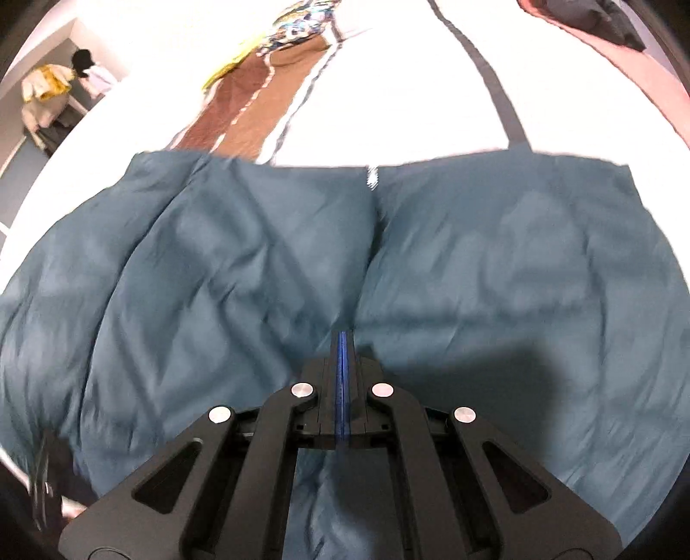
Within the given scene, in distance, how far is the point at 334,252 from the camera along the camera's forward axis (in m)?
0.171

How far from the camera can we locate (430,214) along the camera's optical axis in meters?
0.179

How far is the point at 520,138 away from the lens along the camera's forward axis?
0.639 feet

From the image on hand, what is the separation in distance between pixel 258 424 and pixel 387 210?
0.556ft

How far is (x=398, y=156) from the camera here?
257 millimetres

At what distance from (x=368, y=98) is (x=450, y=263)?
33.1 cm

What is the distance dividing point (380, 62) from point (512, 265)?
1.695ft

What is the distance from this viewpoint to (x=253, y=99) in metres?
0.717

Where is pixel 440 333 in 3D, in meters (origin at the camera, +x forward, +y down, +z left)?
(0.149, 0.035, -0.059)

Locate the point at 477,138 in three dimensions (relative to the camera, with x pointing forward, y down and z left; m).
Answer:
(0.220, -0.143, -0.140)

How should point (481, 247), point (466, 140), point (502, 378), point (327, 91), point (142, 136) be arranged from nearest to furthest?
point (502, 378) → point (481, 247) → point (466, 140) → point (327, 91) → point (142, 136)

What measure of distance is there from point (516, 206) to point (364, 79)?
0.407 metres

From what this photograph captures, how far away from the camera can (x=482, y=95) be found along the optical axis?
0.796 feet

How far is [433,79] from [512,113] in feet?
0.499

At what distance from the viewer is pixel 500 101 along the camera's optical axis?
0.744ft

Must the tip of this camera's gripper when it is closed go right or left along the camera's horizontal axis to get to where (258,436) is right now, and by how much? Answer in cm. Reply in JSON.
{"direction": "left", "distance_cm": 2.3}

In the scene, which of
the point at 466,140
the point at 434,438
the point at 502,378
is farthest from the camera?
the point at 466,140

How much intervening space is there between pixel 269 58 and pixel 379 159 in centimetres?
99.5

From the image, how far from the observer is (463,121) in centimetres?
23.9

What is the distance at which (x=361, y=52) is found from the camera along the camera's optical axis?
0.507 m

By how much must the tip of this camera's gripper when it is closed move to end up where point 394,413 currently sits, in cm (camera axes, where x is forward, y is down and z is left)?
(-6.2, 0.3, -1.4)

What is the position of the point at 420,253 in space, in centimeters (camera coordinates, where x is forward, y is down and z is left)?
(17.0, -1.5, -5.2)

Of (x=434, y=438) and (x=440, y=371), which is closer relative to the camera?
(x=434, y=438)

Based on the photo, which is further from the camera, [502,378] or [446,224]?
[446,224]

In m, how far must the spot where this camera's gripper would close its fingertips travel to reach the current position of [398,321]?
0.047

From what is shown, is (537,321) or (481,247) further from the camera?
(481,247)

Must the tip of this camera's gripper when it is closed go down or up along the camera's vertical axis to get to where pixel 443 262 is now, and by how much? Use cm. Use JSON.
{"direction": "up", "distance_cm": 4.5}
